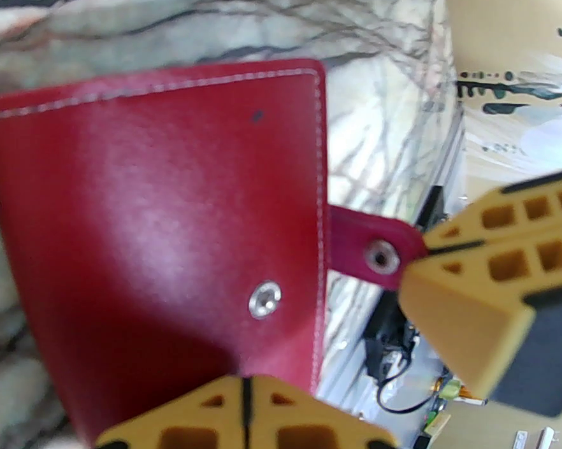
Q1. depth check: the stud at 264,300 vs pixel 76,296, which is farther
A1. The stud at 264,300, by depth.

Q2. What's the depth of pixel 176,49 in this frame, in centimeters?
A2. The camera is 10.5 cm from pixel 176,49.

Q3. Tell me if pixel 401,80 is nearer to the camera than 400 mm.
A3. Yes.

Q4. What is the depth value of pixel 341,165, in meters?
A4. Roughly 0.202 m.

